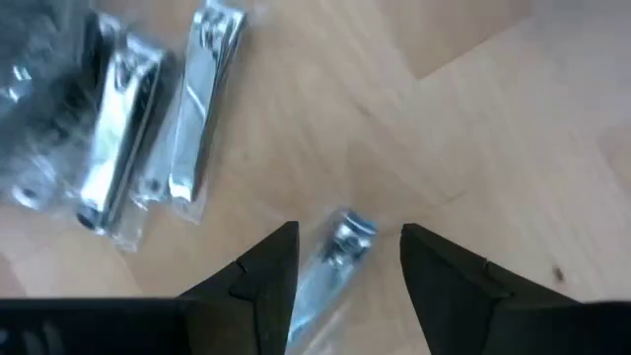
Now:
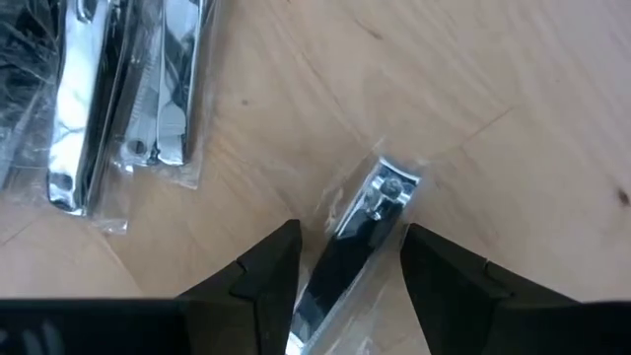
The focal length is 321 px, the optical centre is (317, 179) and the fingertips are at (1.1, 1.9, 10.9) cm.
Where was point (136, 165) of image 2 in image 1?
[151, 199]
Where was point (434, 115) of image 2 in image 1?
[405, 186]
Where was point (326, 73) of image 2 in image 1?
[317, 139]
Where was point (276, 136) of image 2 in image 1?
[268, 187]
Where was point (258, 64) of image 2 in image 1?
[260, 124]
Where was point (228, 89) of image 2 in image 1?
[232, 142]
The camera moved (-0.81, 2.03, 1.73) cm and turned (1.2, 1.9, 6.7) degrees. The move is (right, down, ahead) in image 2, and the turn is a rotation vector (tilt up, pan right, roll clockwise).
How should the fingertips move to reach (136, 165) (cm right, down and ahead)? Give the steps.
Match in image 1: (151, 199)
Lens distortion: small
Corrected for the turn = (151, 199) rotated by (-1.2, -1.9, -6.7) degrees = (141, 226)
Parallax in y = 226 - 165 = 61 px
Pixels from centre = 226 - 179 = 47 px
Depth = (focal length * move down - pixels from centre * move ahead) / parallax = (321 * 2.03 - 47 * 1.73) / 61 = (651.63 - 81.31) / 61 = 570.32 / 61 = 9.3 cm
Right of the camera = (x - centre x) * depth / focal length = (136 - 317) * 9.3 / 321 = -5.2 cm
Down from the camera = (y - centre y) * depth / focal length = (165 - 179) * 9.3 / 321 = -0.4 cm
From the fingertips = (right, down, depth) - fingertips = (-5.2, -0.4, 9.3) - (1.1, 1.9, 10.9) = (-6.3, -2.3, -1.6) cm
Would the fingertips close on that exact spot? no
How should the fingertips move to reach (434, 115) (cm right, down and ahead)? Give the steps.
Match in image 1: (405, 186)
Lens distortion: small
Corrected for the turn = (405, 186) rotated by (-1.2, -1.9, -6.7) degrees = (394, 183)
Parallax in y = 183 - 115 = 68 px
Pixels from centre = 183 - 179 = 4 px
Depth = (focal length * move down - pixels from centre * move ahead) / parallax = (321 * 2.03 - 4 * 1.73) / 68 = (651.63 - 6.92) / 68 = 644.71 / 68 = 9.5 cm
Right of the camera = (x - centre x) * depth / focal length = (434 - 317) * 9.5 / 321 = 3.5 cm
Down from the camera = (y - centre y) * depth / focal length = (115 - 179) * 9.5 / 321 = -1.9 cm
From the fingertips = (right, down, depth) - fingertips = (3.5, -1.9, 9.5) - (1.1, 1.9, 10.9) = (2.4, -3.8, -1.4) cm
Would the fingertips close on that exact spot? no
